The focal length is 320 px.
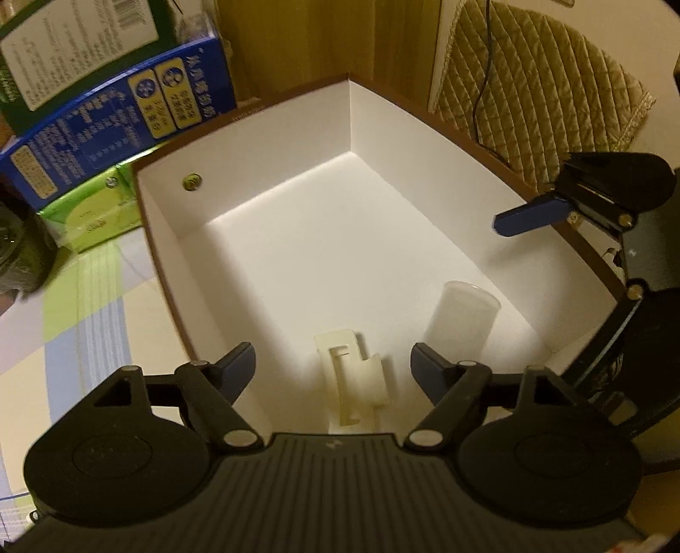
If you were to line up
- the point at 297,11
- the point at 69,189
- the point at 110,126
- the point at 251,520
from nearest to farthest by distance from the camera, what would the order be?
the point at 251,520 → the point at 110,126 → the point at 69,189 → the point at 297,11

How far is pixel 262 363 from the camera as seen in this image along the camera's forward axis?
0.848ft

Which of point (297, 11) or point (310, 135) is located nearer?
point (310, 135)

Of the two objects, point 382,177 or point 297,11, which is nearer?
point 382,177

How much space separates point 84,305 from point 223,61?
1.034 feet

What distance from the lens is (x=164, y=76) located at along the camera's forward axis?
0.737 ft

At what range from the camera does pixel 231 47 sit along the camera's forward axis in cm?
40.0

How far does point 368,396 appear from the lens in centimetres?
21.6

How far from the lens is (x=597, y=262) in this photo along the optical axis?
16.7 centimetres

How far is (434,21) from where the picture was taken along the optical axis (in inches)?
21.57

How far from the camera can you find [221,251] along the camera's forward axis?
0.321 meters

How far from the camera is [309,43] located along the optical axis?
18.39 inches

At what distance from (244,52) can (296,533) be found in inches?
22.67

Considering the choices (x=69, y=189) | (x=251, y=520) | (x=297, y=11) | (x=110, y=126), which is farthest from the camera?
(x=297, y=11)

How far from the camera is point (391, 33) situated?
53.0 cm

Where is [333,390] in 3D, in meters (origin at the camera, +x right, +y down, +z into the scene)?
(0.000, 0.087, 0.220)

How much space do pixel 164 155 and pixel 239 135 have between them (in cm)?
7.8

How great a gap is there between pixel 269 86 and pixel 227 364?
0.542m

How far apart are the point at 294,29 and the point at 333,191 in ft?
1.123

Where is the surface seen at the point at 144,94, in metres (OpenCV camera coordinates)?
(-0.181, -0.169, 0.229)

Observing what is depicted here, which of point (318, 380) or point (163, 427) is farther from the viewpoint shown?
point (318, 380)

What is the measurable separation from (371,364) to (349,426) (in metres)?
0.048

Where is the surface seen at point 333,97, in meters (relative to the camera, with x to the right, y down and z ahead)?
(-0.001, -0.191, 0.312)
